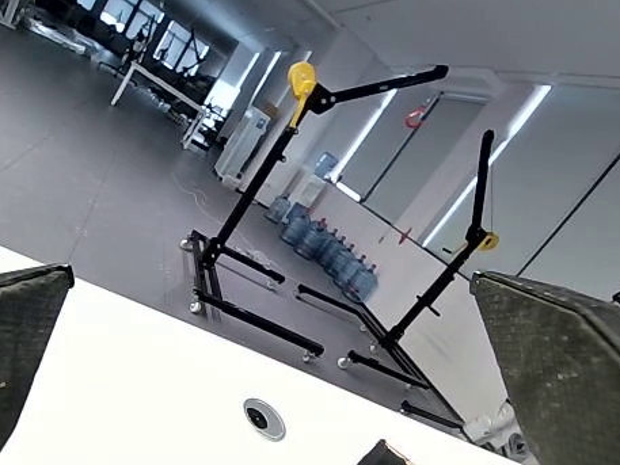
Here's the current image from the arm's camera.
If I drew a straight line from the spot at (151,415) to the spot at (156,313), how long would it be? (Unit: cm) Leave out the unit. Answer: 16.3
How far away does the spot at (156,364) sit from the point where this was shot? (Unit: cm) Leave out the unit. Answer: 42.3
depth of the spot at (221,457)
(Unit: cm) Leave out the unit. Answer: 37.0
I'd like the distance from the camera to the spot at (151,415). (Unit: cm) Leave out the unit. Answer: 35.9
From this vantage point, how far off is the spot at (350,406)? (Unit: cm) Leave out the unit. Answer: 61.7
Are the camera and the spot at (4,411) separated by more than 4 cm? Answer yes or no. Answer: Yes
